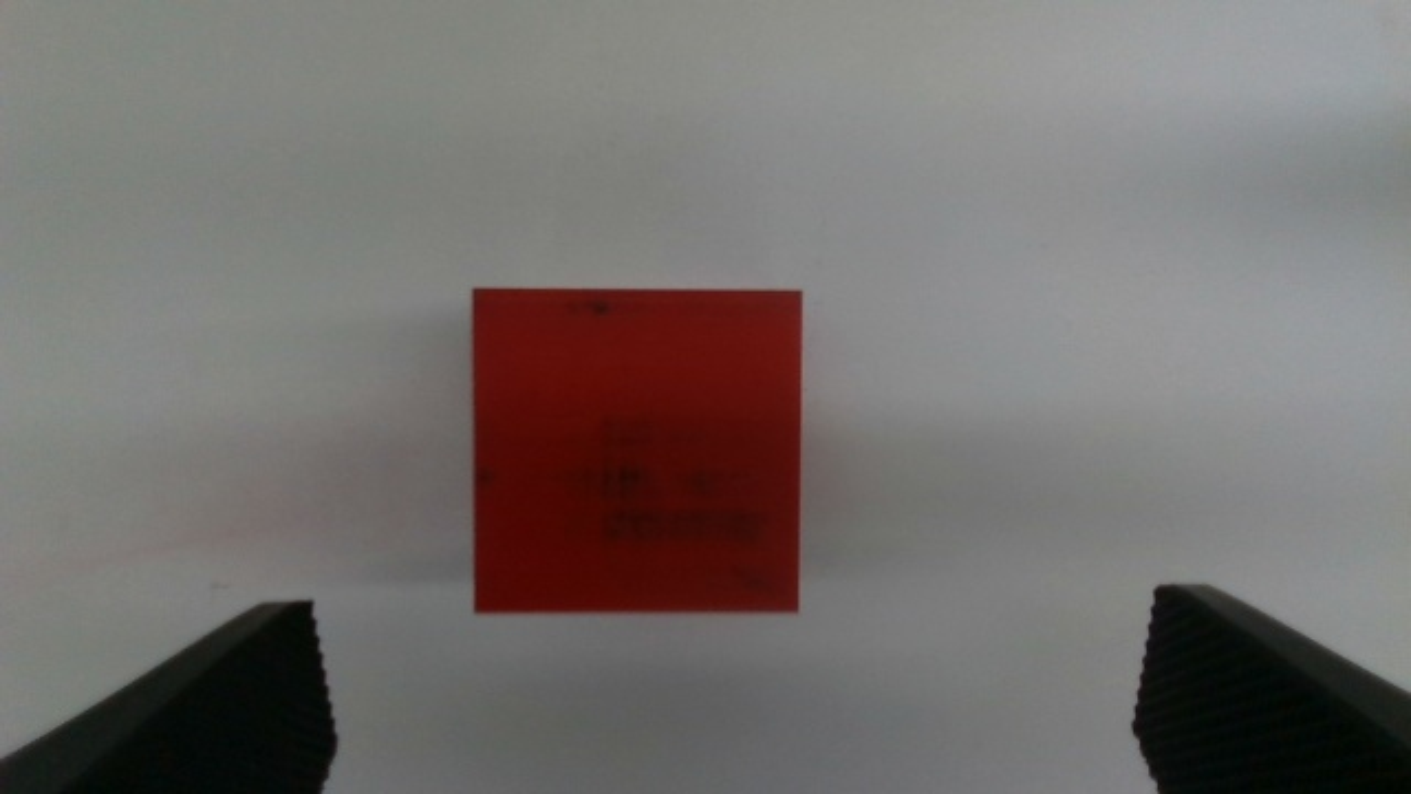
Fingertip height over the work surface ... 9.0 cm
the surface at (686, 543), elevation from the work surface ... 5.7 cm
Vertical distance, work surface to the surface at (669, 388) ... 5.6 cm
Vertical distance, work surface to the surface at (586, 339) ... 5.5 cm
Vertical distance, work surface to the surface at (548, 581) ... 5.7 cm
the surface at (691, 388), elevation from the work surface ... 5.5 cm
